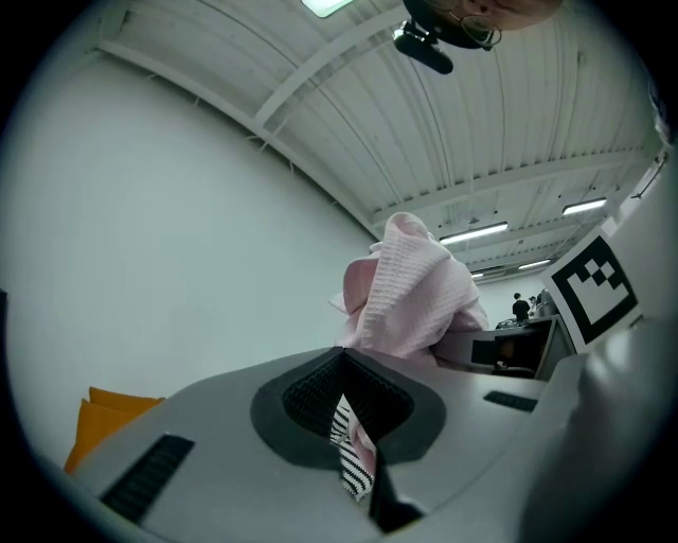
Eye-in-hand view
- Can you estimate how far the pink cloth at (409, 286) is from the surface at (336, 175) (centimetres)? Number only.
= 192
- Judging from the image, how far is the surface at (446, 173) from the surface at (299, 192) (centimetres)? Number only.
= 170
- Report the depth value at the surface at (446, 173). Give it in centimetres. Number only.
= 151
